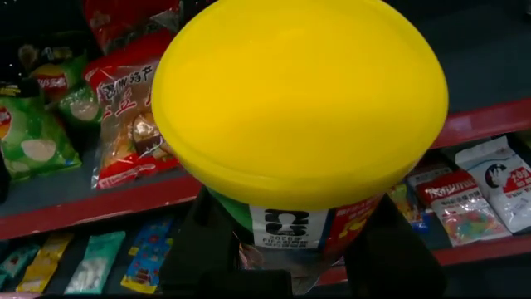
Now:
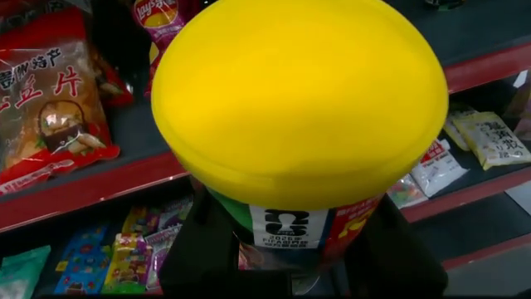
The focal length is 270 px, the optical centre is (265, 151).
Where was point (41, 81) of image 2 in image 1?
[135, 94]
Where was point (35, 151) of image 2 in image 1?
[127, 154]
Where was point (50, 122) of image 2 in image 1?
[140, 130]
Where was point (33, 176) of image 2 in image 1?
[124, 175]
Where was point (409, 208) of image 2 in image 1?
[486, 243]
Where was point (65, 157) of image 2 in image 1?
[149, 161]
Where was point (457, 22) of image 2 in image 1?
out of view
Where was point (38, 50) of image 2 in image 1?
[135, 66]
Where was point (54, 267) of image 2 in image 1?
[127, 251]
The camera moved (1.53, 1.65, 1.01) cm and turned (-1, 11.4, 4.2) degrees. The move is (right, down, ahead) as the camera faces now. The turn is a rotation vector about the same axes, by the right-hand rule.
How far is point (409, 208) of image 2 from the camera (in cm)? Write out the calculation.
Match in image 1: (486, 243)
Lens distortion: small
With the camera's turn undone = (486, 243) rotated by (1, -11.4, -4.2) degrees = (412, 214)
Shift in y = 214 - 208 = 6 px, too small to triangulate
Estimated depth ≈ 66.5 cm
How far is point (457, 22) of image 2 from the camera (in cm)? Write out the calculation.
Match in image 1: out of view, so can't triangulate
Estimated depth ≈ 43.2 cm
